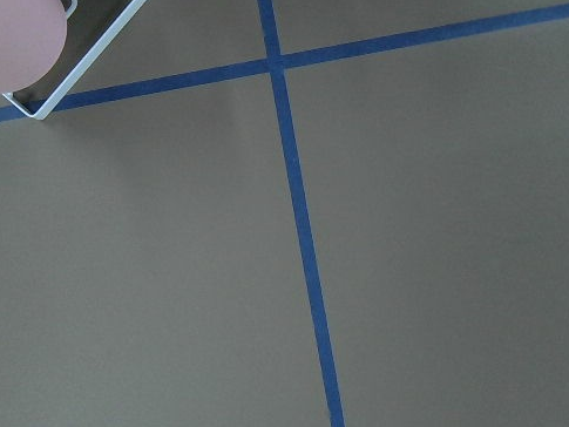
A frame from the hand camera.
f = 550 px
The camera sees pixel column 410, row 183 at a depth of 15.3 in.
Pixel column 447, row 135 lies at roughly 15.3 in from the camera.
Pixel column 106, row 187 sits 15.0 in from the camera.
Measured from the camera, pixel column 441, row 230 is 15.3 in away.
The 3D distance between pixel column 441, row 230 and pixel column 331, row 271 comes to 3.2 in.
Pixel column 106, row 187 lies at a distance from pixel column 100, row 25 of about 4.4 in.
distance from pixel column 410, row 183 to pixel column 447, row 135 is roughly 1.6 in
